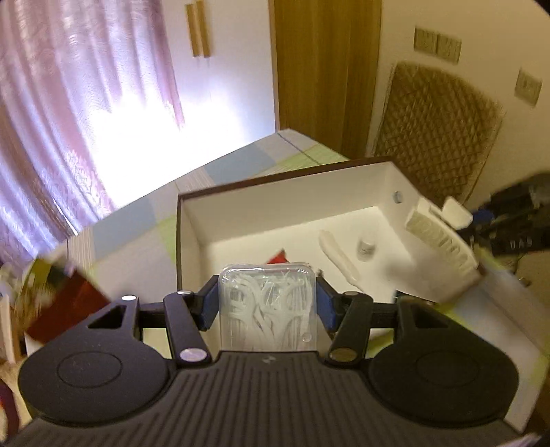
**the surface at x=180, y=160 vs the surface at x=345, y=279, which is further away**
That's the surface at x=180, y=160.

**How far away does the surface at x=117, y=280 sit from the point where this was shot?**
About 37.9 cm.

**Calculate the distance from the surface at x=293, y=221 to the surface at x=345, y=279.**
~13.2 cm

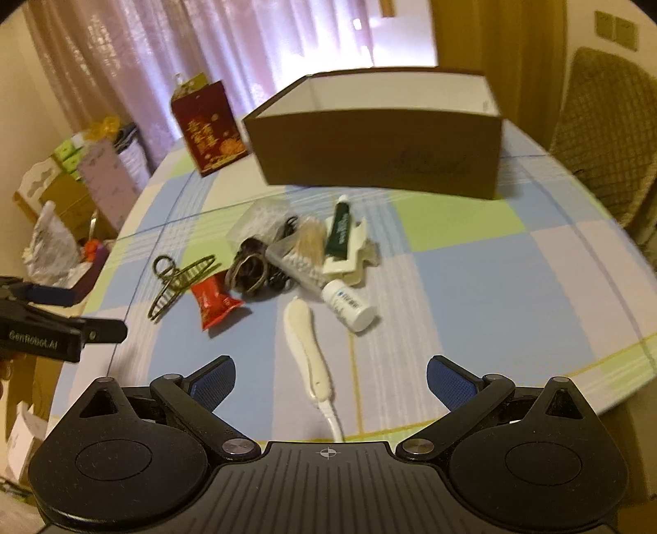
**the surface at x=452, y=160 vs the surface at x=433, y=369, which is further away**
That's the surface at x=452, y=160.

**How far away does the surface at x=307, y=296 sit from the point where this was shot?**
About 30.5 cm.

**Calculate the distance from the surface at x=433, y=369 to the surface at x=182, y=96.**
~54.7 cm

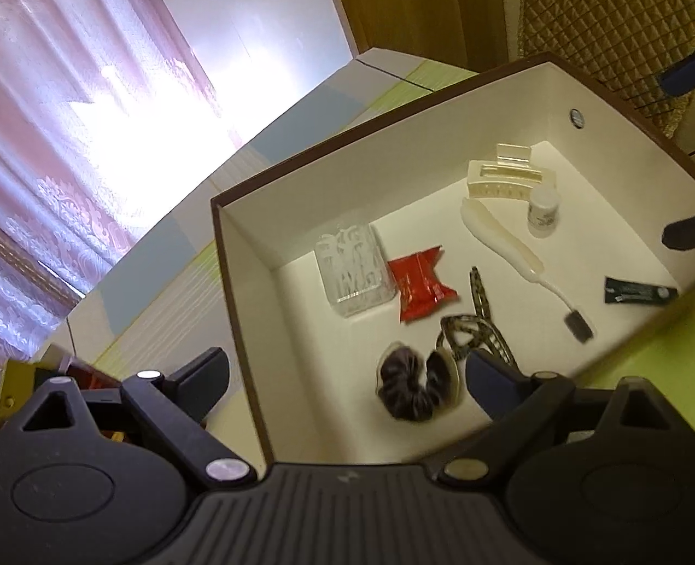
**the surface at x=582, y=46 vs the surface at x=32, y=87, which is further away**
That's the surface at x=32, y=87.

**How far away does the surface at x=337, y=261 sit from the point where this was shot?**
About 36.9 cm.

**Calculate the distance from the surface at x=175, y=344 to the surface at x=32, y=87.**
~106.2 cm

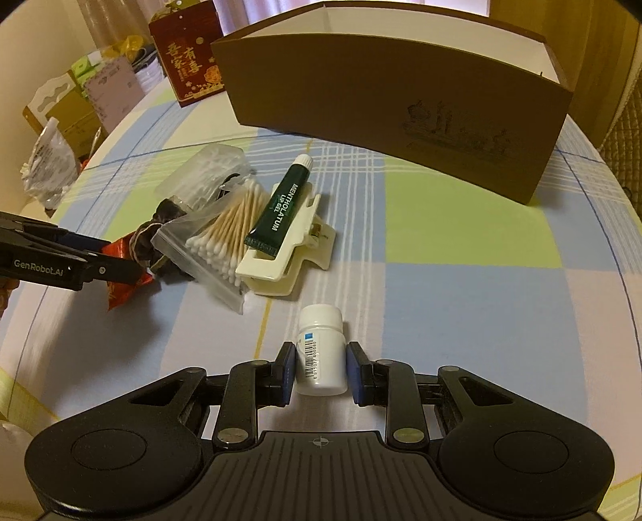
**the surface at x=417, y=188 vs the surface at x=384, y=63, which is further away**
That's the surface at x=417, y=188.

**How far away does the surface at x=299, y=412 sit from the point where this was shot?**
About 15.8 cm.

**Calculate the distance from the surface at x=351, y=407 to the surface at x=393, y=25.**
~48.2 cm

